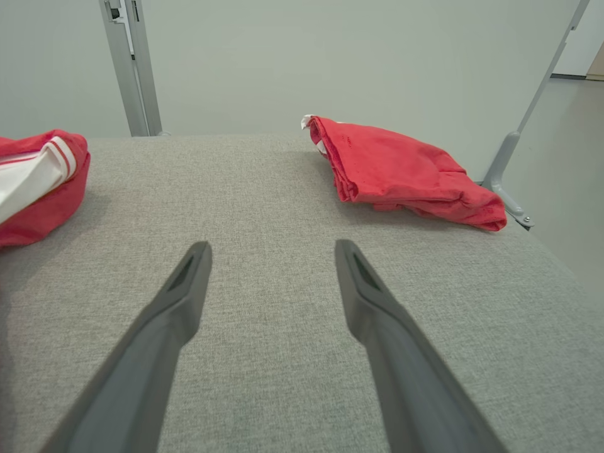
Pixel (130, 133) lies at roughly 25 inches from the camera.
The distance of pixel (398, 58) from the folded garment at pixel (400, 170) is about 21 inches.
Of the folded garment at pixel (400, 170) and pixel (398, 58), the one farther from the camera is pixel (398, 58).
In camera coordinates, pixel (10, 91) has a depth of 20 inches.
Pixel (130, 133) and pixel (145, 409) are 28 inches apart.
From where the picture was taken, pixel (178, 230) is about 9 inches away.
